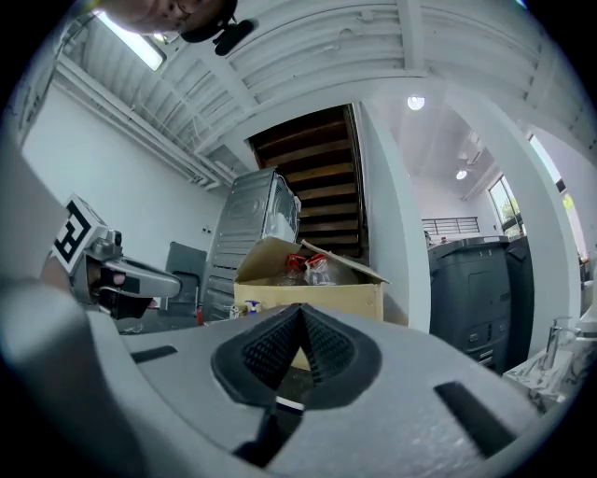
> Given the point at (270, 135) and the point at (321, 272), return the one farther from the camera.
the point at (270, 135)
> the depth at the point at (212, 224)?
2.48 metres
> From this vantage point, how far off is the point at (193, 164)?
1.76 metres
